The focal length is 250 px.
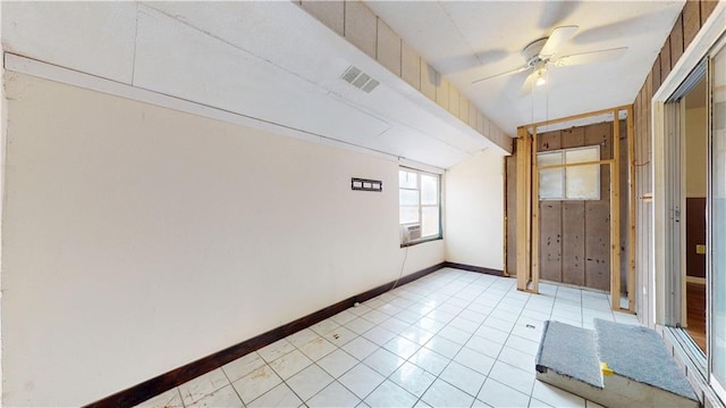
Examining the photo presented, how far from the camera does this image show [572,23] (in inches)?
72.1

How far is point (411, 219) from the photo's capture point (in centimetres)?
484

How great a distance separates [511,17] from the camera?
175 cm

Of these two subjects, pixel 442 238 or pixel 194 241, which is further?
pixel 442 238

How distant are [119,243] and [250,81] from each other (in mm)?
1524

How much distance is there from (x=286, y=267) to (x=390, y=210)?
6.65 feet

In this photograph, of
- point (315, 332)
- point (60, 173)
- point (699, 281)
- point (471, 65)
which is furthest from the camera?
point (699, 281)

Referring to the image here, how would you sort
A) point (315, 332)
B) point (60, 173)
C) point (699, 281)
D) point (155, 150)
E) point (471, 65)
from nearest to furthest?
point (60, 173) → point (155, 150) → point (471, 65) → point (315, 332) → point (699, 281)

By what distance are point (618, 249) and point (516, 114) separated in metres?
2.30

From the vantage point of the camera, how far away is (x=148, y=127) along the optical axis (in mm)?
1885

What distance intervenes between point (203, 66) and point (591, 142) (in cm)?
540

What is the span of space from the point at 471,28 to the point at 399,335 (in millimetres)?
2863

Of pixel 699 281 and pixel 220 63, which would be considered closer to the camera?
pixel 220 63

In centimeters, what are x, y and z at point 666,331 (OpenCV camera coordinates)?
(264, 110, 219)

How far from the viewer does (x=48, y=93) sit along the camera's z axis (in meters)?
1.53

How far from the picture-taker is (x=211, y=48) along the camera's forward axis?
1706 mm

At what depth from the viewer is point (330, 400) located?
6.00 ft

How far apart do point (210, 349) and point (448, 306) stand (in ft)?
9.23

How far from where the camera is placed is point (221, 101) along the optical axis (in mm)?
2154

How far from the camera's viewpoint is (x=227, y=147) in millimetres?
2314

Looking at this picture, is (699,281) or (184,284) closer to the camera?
(184,284)

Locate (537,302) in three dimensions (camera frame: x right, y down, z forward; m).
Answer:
(2.48, 1.41, 3.60)

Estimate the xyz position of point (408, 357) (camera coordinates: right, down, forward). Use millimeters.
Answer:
(425, 1417, 2334)
